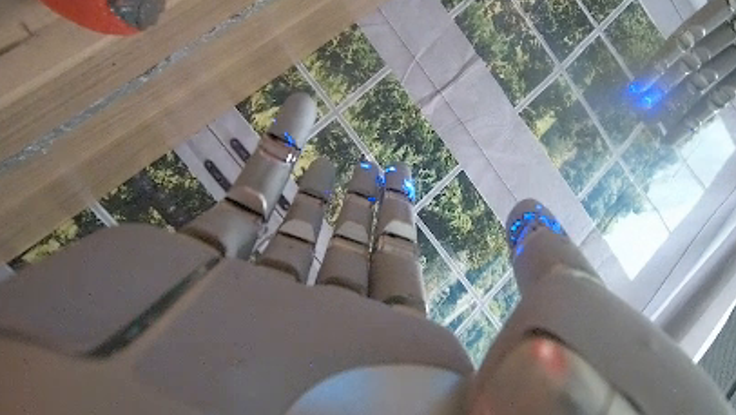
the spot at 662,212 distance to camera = 77.4 cm
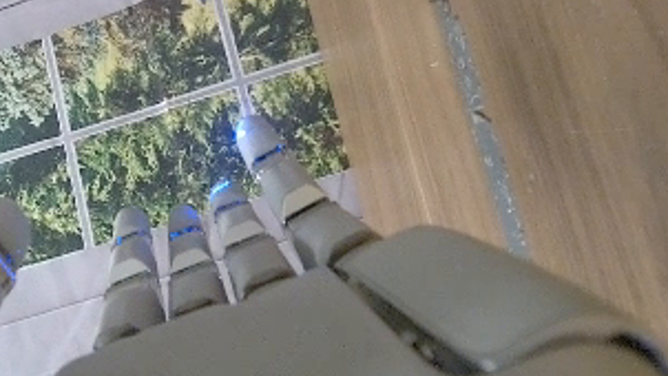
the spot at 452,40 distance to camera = 28.7 cm
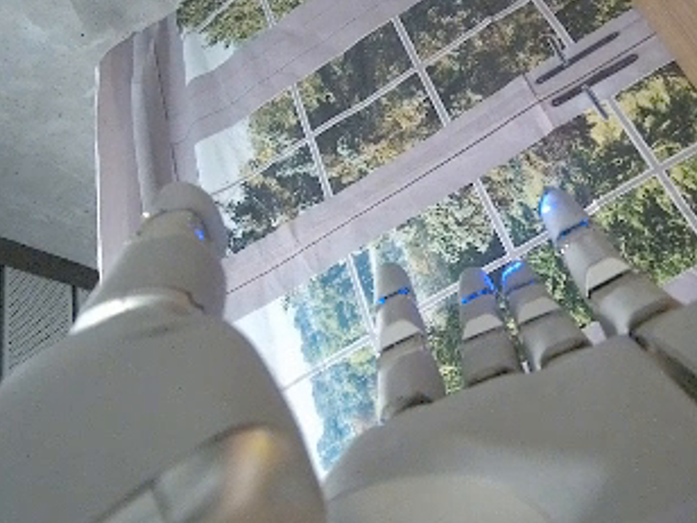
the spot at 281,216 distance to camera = 78.8 cm
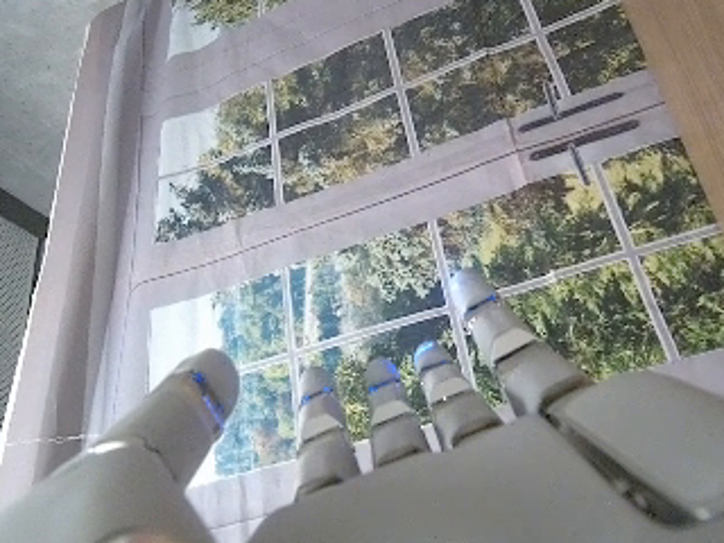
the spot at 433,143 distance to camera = 68.2 cm
